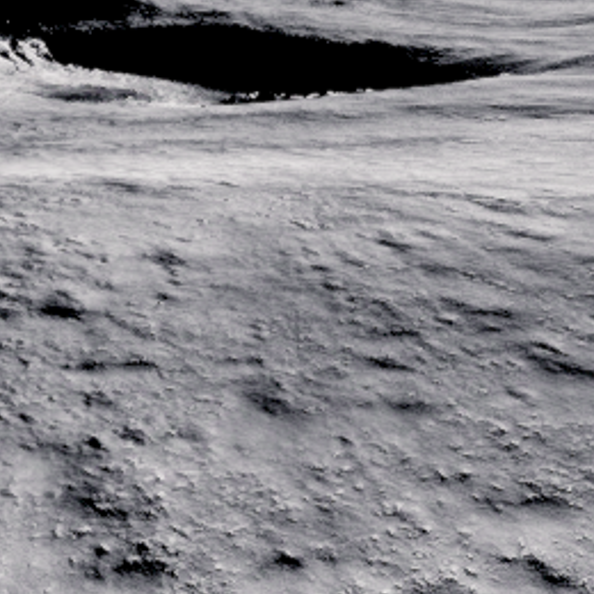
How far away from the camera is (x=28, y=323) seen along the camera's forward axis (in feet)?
40.5

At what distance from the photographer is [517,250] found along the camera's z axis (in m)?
15.3

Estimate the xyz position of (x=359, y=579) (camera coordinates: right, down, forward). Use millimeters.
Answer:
(552, 2500, 7089)

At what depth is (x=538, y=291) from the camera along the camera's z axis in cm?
1314

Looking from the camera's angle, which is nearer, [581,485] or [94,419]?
[581,485]

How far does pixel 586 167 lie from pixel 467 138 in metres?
16.3

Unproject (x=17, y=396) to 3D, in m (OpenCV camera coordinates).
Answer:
(-3.86, 1.31, 10.17)

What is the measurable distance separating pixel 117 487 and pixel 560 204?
14553 mm

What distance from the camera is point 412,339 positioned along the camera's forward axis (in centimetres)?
1154

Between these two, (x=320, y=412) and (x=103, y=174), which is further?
(x=103, y=174)

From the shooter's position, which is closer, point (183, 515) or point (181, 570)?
point (181, 570)

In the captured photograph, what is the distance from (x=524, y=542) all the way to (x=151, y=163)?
92.8ft

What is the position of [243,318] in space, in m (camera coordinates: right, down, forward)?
(-0.92, 0.29, 12.38)

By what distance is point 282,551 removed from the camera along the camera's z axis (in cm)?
744

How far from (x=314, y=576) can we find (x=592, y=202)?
15.0 meters

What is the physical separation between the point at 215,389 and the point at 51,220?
10.2m

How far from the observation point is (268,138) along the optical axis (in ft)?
148

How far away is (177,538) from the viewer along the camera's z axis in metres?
7.63

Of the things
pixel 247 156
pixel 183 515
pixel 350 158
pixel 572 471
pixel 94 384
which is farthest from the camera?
pixel 247 156

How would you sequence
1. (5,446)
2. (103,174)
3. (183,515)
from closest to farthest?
(183,515)
(5,446)
(103,174)

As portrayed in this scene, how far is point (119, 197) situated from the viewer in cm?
2116

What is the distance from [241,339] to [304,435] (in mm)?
2824

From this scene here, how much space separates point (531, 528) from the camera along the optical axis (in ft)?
25.2
